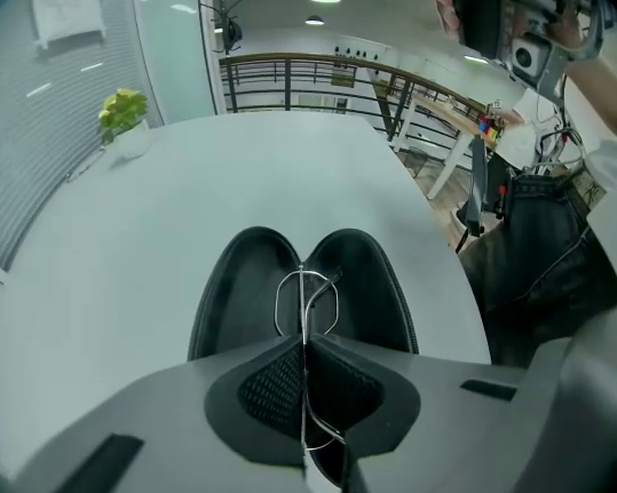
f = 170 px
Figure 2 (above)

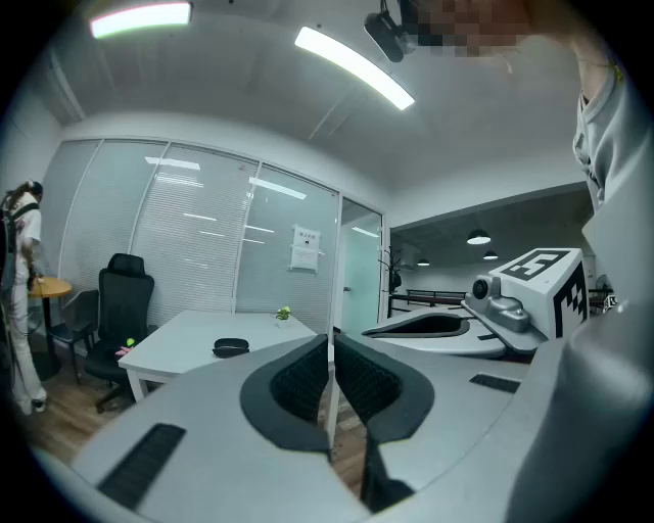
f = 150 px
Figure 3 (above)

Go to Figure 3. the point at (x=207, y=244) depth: 46.1 inches
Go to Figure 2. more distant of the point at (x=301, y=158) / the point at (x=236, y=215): the point at (x=301, y=158)
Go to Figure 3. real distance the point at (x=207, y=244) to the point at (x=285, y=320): 37.9 inches
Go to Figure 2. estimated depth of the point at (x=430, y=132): 76.7 inches
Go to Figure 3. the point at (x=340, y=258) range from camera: 78.8 inches
